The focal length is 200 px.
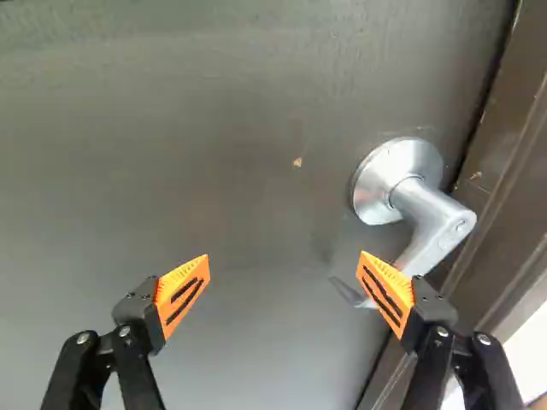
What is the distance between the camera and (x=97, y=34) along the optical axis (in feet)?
0.39

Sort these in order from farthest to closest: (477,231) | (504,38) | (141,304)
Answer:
(477,231) → (504,38) → (141,304)

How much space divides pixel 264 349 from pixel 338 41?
0.37 m

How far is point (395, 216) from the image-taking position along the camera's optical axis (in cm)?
20.3

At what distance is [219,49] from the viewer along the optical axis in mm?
130

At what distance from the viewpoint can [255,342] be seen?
0.29 metres

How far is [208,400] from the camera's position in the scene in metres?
0.35

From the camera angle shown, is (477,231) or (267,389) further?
(267,389)

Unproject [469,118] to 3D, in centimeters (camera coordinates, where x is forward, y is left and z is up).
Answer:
(17.2, -16.3, 8.2)

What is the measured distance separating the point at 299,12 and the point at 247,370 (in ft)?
1.43

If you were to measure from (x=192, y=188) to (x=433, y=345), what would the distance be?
0.613 ft

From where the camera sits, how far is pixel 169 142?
153 millimetres

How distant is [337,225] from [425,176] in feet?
0.29

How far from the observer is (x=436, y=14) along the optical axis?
13.4cm

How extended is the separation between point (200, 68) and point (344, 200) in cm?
15.5

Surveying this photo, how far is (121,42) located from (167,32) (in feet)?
0.10

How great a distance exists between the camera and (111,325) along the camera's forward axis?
9.32 inches

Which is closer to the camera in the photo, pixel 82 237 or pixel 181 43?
pixel 181 43

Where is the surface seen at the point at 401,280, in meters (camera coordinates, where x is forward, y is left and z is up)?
(0.136, -0.081, -0.045)

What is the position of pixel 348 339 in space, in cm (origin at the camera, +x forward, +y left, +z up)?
(32.3, -10.7, -20.0)

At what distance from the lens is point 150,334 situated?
0.11 metres

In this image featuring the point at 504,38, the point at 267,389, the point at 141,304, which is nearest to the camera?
the point at 141,304

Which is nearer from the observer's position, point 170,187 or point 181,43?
point 181,43
